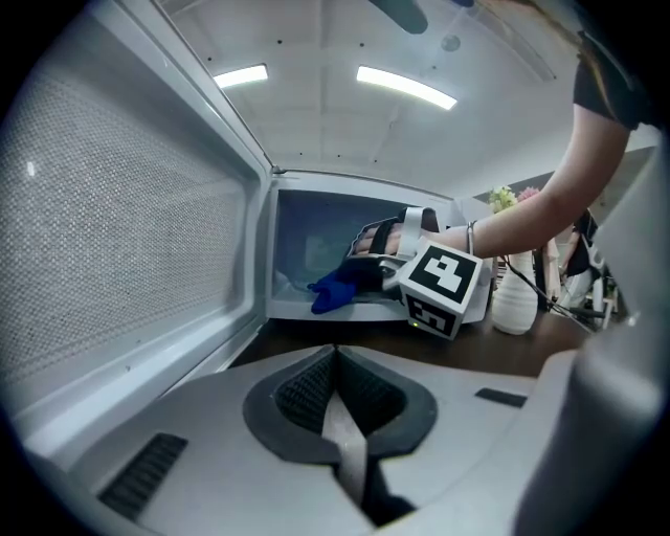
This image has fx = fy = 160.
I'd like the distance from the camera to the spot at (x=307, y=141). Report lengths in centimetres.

340.4 centimetres

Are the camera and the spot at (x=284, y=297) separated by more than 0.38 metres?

No

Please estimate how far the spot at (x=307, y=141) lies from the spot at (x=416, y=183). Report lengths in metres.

3.221 metres

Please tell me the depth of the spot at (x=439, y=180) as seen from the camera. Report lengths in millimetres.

3121 millimetres

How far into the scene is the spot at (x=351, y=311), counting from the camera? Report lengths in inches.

10.2 inches

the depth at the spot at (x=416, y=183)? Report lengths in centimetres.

398.6 centimetres

